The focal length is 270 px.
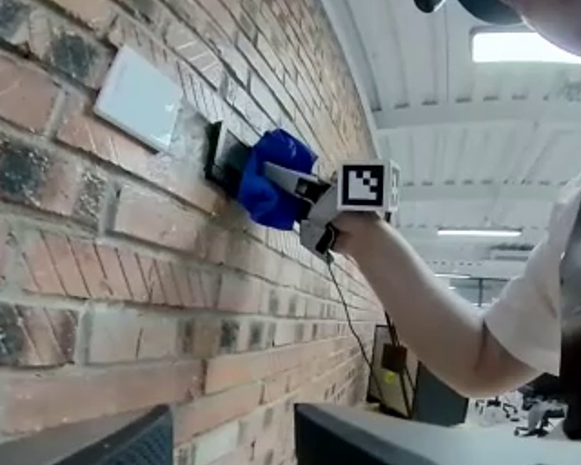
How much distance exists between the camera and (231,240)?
0.389 metres

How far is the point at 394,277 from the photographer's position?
37.2cm

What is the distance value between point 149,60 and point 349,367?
4.401ft

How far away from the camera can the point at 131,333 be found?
0.225 m

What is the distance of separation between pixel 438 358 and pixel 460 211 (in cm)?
390.9

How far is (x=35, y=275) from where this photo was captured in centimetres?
14.8

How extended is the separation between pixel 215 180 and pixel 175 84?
0.128 m

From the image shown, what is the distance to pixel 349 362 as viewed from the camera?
3.923 ft

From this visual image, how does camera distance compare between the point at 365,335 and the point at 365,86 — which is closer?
the point at 365,335

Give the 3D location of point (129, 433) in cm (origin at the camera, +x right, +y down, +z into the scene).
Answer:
(-5.1, 6.7, 6.6)

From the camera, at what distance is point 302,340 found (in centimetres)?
64.5

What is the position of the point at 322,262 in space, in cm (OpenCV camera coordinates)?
(9.1, 8.4, 78.5)

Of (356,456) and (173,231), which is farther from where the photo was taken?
(173,231)

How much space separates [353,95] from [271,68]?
96.6 centimetres

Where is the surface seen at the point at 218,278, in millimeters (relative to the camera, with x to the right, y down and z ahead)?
(-96, 62, 358)

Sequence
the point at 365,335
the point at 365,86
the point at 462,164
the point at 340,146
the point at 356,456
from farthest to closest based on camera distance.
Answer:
the point at 462,164 > the point at 365,86 > the point at 365,335 > the point at 340,146 > the point at 356,456

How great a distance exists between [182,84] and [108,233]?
0.701ft

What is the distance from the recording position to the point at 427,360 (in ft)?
1.188

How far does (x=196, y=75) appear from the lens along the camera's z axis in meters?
0.333

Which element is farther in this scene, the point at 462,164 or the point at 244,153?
the point at 462,164

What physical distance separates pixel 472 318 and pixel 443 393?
41.65 inches

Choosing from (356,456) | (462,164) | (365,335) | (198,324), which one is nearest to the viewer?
(356,456)

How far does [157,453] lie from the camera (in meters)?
0.075
